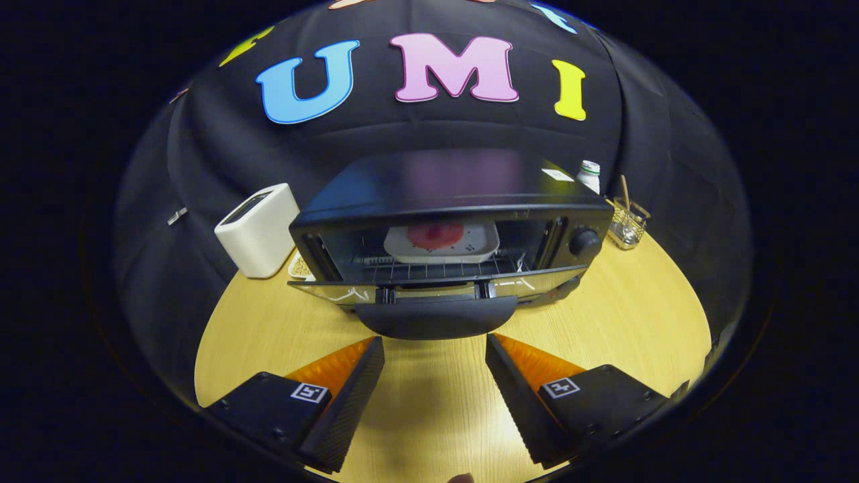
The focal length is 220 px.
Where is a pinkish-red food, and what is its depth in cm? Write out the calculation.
Position in the image: (431, 237)
Endpoints: (408, 238), (462, 235)
Size in the image = √((462 − 408)² + (238 − 235)²) = 54 px
Actual size ≈ 7.2 cm
Depth = focal length × actual size / size in the image = 220 × 7.2 / 54 = 29.3 cm
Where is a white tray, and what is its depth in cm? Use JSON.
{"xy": [472, 250], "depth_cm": 26.7}
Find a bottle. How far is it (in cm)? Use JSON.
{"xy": [588, 173], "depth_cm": 31.1}
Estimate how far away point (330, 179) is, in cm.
60.7
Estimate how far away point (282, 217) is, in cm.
38.0
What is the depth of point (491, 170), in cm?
23.9
